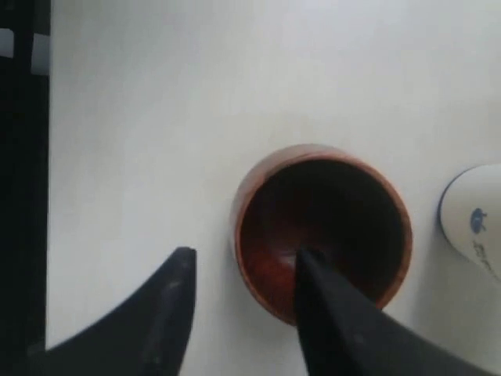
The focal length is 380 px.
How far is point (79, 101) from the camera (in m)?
0.225
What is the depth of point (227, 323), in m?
0.224
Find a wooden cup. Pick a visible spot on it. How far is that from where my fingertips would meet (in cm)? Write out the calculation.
Where the fingertips would meet: at (247, 274), depth ~ 12.0 cm
Wooden cup: at (329, 203), depth ~ 21.0 cm
Forward = object depth - fingertip depth = 21.0 - 12.0 = 9.0 cm
Right of the fingertips ~ 4.4 cm
Down from the fingertips ~ -1.5 cm
Total distance = sqrt(forward**2 + right**2 + down**2) = sqrt(9.0**2 + 4.4**2 + (-1.5)**2) = 10.1 cm
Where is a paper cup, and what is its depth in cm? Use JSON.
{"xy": [473, 222], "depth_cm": 17.6}
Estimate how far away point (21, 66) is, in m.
0.232
